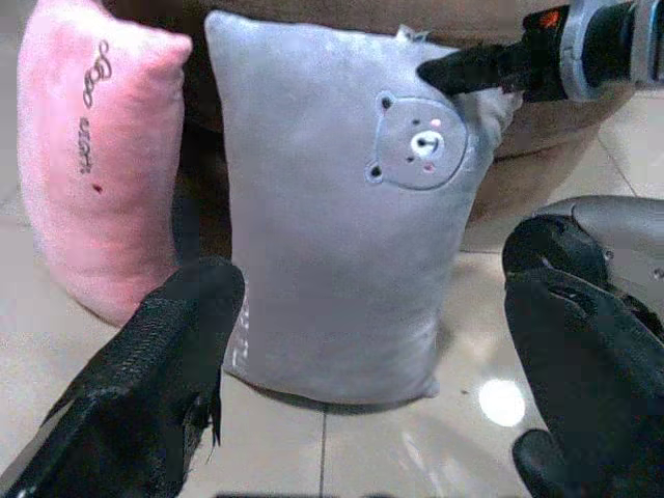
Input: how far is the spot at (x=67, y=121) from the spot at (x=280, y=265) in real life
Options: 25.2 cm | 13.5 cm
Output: 25.2 cm
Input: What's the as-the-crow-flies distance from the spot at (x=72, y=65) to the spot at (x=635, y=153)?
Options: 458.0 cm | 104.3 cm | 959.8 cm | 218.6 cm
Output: 104.3 cm
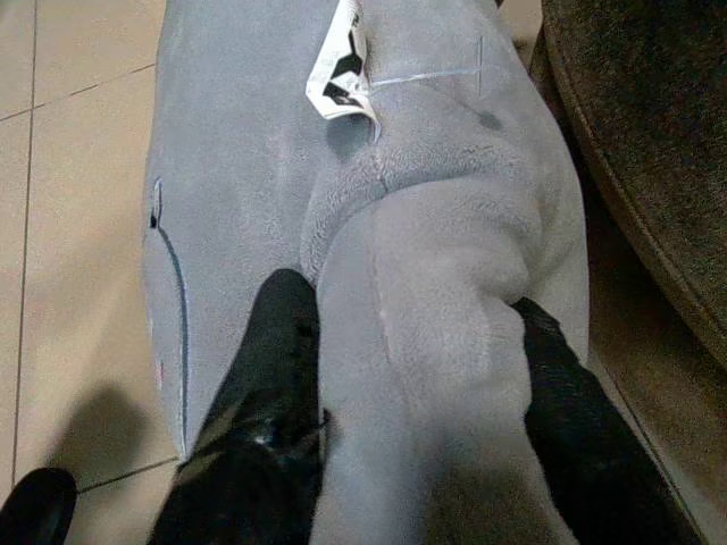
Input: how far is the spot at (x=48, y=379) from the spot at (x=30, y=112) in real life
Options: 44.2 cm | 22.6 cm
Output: 44.2 cm
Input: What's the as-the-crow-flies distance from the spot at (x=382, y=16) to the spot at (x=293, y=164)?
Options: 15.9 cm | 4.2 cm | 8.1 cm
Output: 4.2 cm
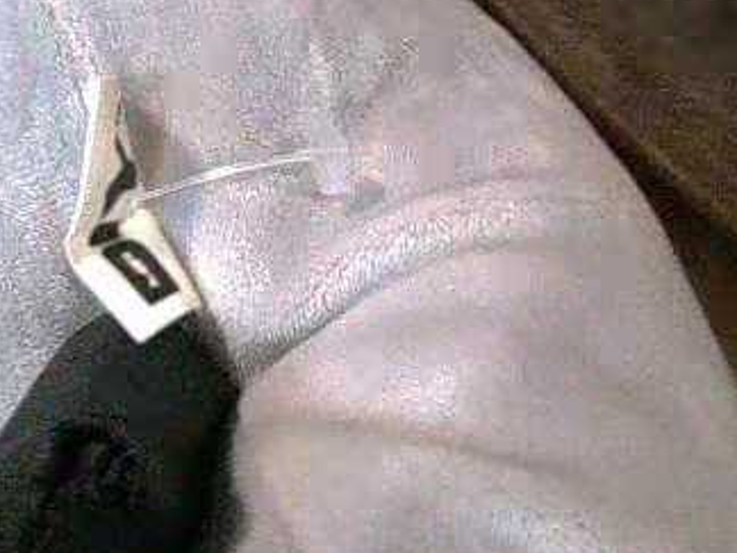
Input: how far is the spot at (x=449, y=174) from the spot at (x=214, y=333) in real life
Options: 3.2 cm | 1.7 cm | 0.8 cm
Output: 3.2 cm
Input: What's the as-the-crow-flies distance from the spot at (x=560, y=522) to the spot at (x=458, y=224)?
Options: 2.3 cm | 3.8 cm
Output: 3.8 cm
